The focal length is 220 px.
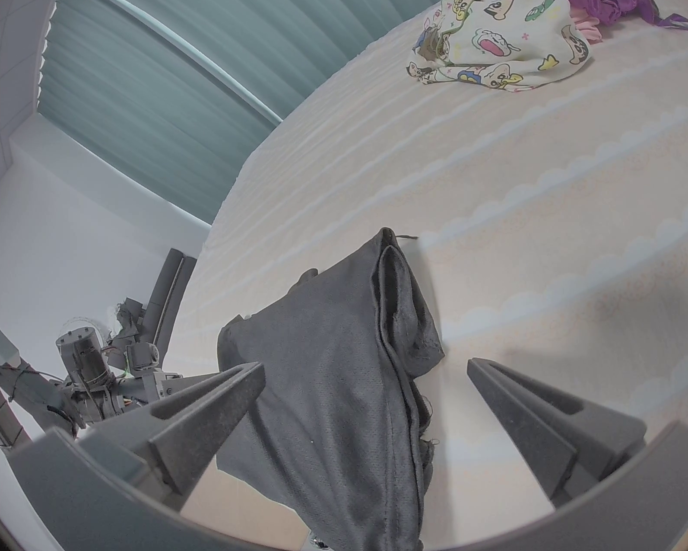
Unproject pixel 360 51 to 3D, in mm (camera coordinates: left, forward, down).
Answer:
(-78, 952, -1339)

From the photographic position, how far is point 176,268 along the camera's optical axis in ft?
6.464

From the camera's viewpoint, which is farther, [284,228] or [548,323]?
[284,228]

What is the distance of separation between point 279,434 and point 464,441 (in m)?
0.156

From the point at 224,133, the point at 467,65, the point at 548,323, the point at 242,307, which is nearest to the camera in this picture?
the point at 548,323

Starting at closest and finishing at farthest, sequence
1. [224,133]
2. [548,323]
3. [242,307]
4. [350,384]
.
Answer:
[548,323], [350,384], [242,307], [224,133]

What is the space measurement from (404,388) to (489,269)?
0.097m

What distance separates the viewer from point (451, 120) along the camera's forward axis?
8.06 inches

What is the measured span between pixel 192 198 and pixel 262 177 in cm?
187.5

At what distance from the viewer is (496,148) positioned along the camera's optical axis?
156 mm

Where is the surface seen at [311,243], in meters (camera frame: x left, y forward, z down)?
(0.045, 0.303, -0.044)

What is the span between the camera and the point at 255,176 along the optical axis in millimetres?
813

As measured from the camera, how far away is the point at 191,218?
7.131ft

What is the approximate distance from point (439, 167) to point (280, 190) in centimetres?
40.1

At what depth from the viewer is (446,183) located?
18.3cm

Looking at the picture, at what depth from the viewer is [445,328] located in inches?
5.64

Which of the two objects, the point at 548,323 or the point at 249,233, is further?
the point at 249,233

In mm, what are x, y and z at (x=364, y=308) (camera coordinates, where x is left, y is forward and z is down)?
(-15, 166, 25)

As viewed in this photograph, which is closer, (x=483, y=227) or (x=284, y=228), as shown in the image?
(x=483, y=227)

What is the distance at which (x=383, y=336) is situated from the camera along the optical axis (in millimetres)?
142

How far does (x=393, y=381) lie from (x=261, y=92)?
176.1 cm

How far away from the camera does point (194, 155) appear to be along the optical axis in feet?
5.181

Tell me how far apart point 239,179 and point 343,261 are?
1.259m
